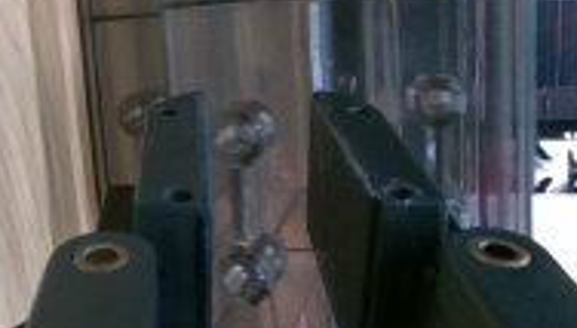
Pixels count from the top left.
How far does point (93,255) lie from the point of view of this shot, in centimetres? 6.8
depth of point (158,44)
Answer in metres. 0.159
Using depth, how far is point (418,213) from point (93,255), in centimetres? 3.6
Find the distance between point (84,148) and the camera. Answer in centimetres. 16.9
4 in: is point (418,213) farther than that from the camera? nope
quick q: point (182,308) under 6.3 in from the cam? yep
